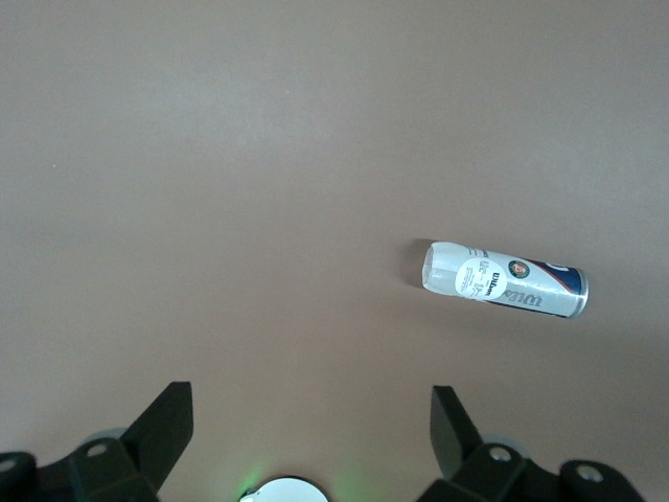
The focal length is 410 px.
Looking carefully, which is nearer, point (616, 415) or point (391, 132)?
point (391, 132)

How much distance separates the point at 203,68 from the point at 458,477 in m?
0.63

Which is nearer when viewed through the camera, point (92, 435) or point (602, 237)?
point (602, 237)

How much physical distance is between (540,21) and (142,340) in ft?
2.54

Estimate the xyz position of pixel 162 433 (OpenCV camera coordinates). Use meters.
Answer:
(-0.054, 0.055, 0.125)

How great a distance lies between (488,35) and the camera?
1.821 ft

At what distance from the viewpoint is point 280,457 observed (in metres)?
0.71

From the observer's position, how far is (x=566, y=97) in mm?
565

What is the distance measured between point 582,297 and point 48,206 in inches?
31.99

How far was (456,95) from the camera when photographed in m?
0.57

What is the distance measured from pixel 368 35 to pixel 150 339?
0.59 metres

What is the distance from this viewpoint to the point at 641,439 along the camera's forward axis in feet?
2.16

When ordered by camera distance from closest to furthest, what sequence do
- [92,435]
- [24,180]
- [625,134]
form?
1. [625,134]
2. [24,180]
3. [92,435]

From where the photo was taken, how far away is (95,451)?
4.03 inches

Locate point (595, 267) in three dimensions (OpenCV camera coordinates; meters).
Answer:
(0.390, 0.018, 0.609)

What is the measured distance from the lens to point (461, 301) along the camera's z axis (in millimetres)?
632

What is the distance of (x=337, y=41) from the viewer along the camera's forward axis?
567mm

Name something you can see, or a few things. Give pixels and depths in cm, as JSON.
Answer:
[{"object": "can", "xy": [505, 279], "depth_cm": 54.8}]
